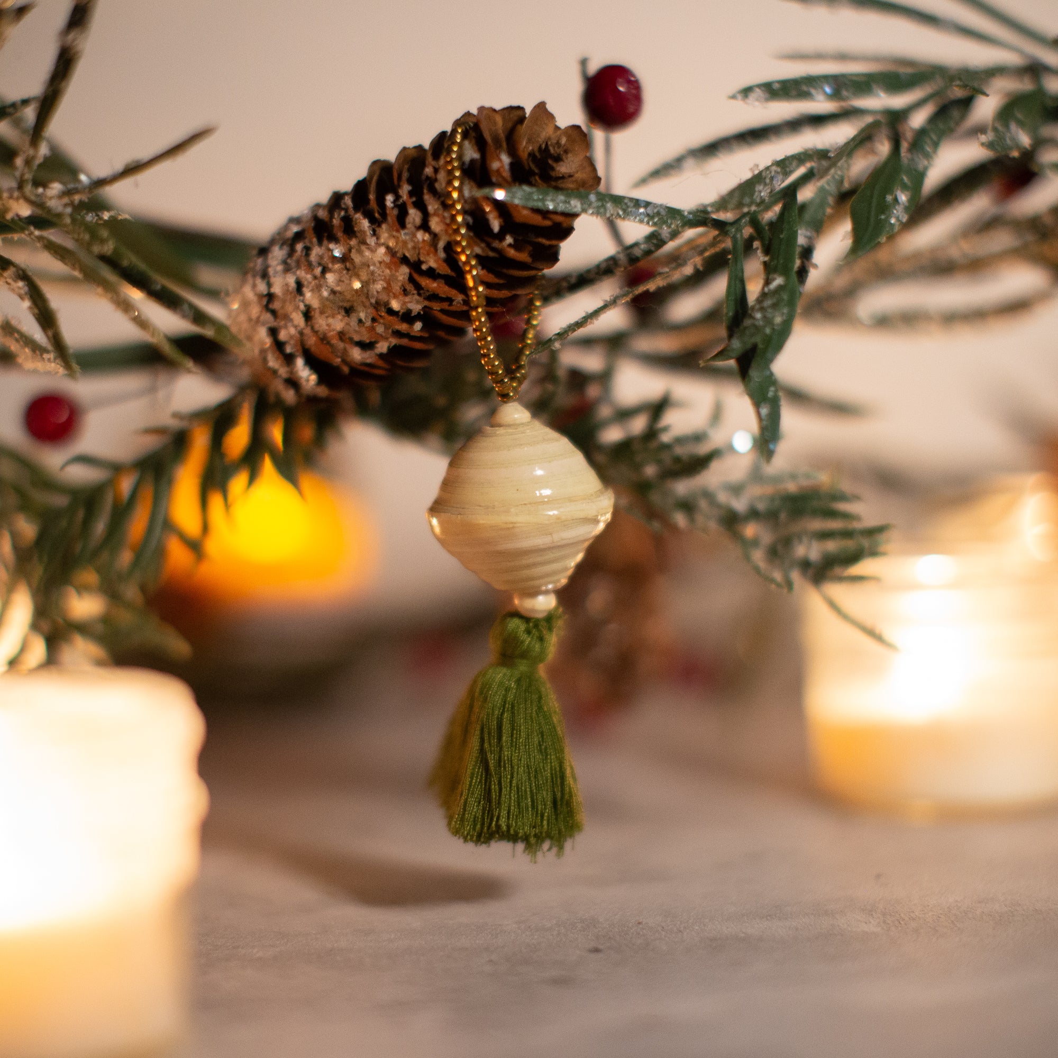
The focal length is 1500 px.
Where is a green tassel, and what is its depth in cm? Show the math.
Pixel: (510, 747)
Opposite edges: (508, 840), (514, 613)
Apparent size = sqrt((514 - 508)**2 + (840 - 613)**2) = 227 px
Real size ~ 3.7 cm
Distance = focal length * real size / apparent size = 1500 * 3.7 / 227 = 24.4 cm
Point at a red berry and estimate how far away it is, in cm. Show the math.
Pixel: (612, 97)
Opposite edges: (607, 131), (618, 65)
Apparent size = sqrt((618 - 607)**2 + (131 - 65)**2) = 67 px
Real size ~ 1.1 cm
Distance = focal length * real size / apparent size = 1500 * 1.1 / 67 = 24.6 cm
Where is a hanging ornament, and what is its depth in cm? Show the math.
Pixel: (523, 556)
Opposite edges: (460, 122), (529, 853)
Apparent size = sqrt((529 - 460)**2 + (853 - 122)**2) = 734 px
Real size ~ 11.8 cm
Distance = focal length * real size / apparent size = 1500 * 11.8 / 734 = 24.1 cm
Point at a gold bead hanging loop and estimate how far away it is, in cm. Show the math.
Pixel: (475, 284)
Opposite edges: (452, 128), (515, 399)
Apparent size = sqrt((515 - 452)**2 + (399 - 128)**2) = 278 px
Real size ~ 4.2 cm
Distance = focal length * real size / apparent size = 1500 * 4.2 / 278 = 22.7 cm
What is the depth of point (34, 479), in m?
0.287
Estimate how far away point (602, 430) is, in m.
0.283
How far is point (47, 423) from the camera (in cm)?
28.0
